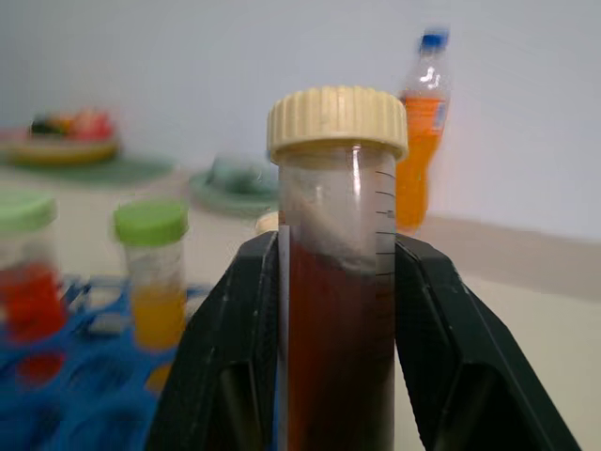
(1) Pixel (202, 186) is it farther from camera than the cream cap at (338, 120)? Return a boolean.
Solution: true
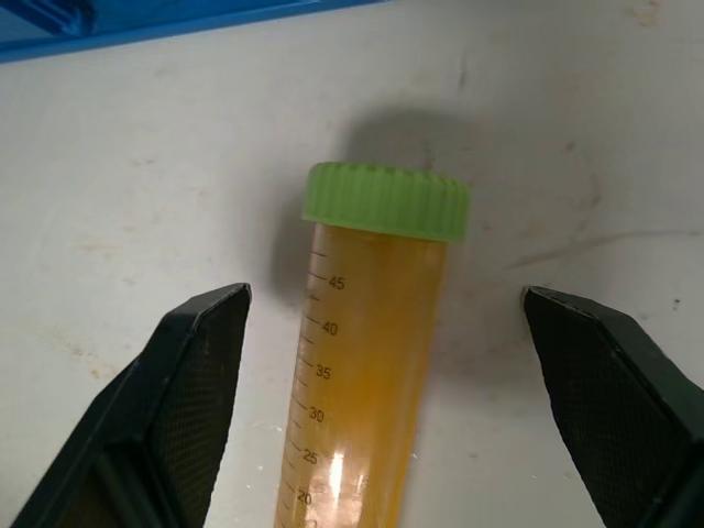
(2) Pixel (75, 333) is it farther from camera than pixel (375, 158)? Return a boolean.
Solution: true
